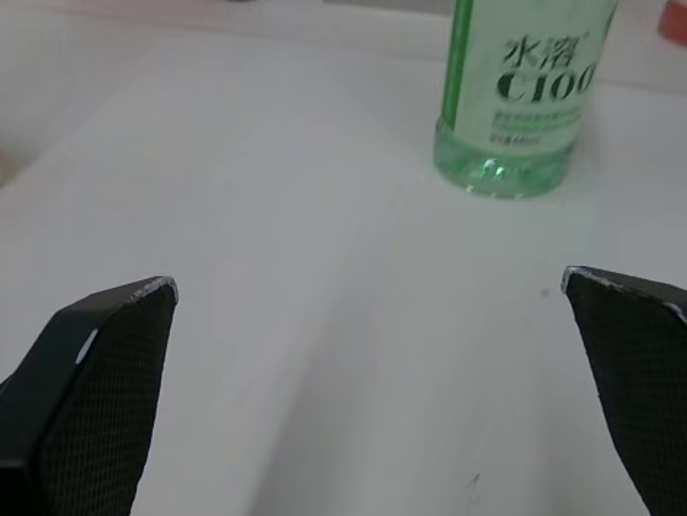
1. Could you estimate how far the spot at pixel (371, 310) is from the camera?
about 0.204 meters
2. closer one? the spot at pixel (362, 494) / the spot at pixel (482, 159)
the spot at pixel (362, 494)
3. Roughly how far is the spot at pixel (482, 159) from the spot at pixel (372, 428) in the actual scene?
about 0.131 meters
